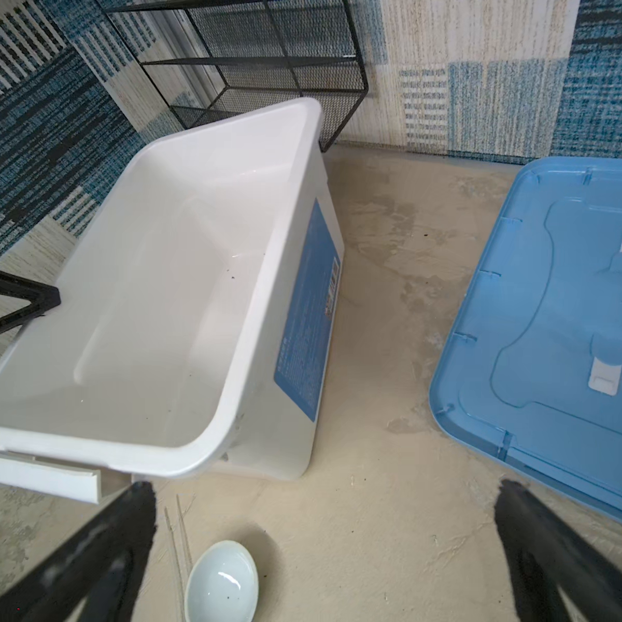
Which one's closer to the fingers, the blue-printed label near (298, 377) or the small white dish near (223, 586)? the blue-printed label
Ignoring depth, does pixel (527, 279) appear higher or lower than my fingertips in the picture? higher
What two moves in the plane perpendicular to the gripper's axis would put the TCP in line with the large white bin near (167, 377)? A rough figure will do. 175 mm left, 157 mm down
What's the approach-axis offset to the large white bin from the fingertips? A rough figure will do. 261 mm
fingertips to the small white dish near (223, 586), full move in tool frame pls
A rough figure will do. 85 mm left, 244 mm down, 105 mm forward
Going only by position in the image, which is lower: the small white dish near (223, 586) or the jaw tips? the small white dish near (223, 586)
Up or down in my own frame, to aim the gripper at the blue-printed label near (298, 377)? down
